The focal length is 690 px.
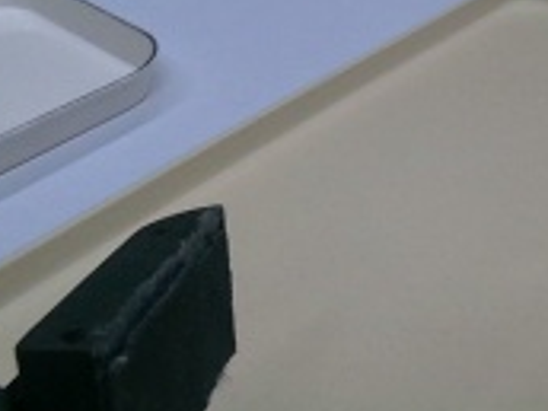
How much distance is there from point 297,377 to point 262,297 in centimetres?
3.5

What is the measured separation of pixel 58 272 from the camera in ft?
0.826

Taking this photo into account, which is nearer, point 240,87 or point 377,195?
point 377,195

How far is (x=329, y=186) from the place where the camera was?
10.83 inches

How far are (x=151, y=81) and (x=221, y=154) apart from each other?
0.092m

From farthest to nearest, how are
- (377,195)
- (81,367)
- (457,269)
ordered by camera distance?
1. (377,195)
2. (457,269)
3. (81,367)

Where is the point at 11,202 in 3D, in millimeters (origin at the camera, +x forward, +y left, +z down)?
(298, 100, -1)

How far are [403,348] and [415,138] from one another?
0.361ft

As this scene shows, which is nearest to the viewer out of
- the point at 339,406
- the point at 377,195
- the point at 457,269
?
the point at 339,406

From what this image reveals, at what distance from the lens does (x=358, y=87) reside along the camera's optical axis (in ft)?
1.043

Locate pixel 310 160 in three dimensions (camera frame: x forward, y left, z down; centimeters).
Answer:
(28.7, -1.6, -1.8)

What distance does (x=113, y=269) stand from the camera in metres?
0.083

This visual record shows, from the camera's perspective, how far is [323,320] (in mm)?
227

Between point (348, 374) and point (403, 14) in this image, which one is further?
point (403, 14)

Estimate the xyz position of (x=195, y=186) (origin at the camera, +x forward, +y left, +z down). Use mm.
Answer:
(279, 28, -7)

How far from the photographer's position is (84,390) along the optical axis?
0.068 metres

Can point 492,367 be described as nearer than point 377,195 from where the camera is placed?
Yes

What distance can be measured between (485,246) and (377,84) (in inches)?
4.42

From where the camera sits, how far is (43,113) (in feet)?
1.131

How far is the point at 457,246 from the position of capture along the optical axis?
0.796 ft

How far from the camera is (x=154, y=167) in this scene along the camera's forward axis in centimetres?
30.6

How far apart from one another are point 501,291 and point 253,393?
0.087 m

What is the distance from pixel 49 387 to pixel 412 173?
0.726 ft
